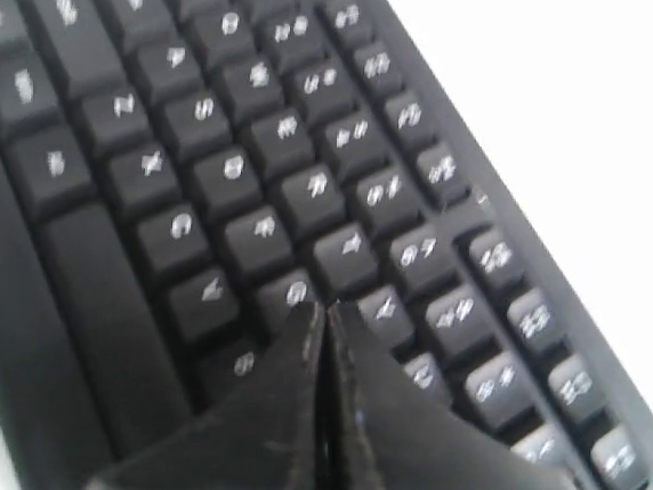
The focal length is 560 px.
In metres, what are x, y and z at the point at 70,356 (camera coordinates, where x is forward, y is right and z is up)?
(0.134, -0.060, -0.026)

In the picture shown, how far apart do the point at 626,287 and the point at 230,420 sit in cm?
16.9

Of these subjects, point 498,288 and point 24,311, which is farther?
point 498,288

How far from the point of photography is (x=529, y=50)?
0.219 metres

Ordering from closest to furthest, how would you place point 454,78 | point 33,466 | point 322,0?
1. point 33,466
2. point 322,0
3. point 454,78

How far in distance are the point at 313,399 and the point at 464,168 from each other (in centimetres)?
10.7

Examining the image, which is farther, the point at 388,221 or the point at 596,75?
the point at 596,75

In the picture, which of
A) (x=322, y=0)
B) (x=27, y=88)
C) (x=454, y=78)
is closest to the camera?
(x=27, y=88)

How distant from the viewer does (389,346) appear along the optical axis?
0.146m

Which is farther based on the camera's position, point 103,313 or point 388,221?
point 388,221

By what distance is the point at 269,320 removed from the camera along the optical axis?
142mm

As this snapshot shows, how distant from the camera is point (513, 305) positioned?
0.154 metres

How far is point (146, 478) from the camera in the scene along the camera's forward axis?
5.5 cm

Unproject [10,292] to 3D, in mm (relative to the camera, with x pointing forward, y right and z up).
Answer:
(136, -76, -11)

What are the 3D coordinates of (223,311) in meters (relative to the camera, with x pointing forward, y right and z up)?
(0.141, -0.026, -0.016)

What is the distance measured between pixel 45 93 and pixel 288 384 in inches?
4.52

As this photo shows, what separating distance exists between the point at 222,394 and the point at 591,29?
0.674ft

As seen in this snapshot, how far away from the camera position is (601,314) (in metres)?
0.190

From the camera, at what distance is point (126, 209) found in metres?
0.144

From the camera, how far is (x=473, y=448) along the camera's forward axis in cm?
6.4

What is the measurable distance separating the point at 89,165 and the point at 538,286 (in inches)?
4.99

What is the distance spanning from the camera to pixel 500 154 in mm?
201

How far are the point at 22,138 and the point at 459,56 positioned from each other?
0.152m
